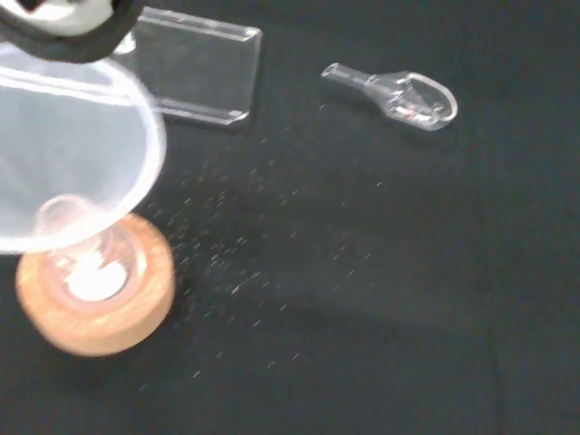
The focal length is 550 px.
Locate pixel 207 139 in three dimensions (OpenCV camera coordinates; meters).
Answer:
(-0.062, -0.057, 0.399)

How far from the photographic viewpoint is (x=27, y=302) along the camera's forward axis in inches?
11.34

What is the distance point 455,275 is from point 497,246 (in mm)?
45

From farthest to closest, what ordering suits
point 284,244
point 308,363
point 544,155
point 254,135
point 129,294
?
1. point 544,155
2. point 254,135
3. point 284,244
4. point 308,363
5. point 129,294

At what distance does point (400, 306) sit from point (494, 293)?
0.069 metres

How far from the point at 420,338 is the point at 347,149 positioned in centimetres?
14.9

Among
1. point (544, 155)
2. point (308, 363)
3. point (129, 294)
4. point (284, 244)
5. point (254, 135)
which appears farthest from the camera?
point (544, 155)

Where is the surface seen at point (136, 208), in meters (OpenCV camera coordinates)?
(-0.102, -0.006, 0.362)

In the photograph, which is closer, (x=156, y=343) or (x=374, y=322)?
(x=156, y=343)

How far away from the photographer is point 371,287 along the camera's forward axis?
35.9cm

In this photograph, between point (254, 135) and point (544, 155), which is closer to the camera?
point (254, 135)

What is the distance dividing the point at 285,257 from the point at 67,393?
0.484 feet

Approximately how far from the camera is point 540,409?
33.7 cm

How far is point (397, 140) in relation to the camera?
430 millimetres

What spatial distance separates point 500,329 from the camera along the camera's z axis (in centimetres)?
36.0

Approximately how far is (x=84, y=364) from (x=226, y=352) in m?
0.077

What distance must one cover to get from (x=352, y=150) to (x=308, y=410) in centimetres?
19.3

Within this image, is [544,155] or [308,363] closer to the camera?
[308,363]

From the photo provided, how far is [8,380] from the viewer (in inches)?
11.62

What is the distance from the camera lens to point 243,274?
0.349 m

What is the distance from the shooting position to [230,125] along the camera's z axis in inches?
16.11

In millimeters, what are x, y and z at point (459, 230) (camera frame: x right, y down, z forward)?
(118, 9, 395)

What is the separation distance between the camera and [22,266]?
0.297m
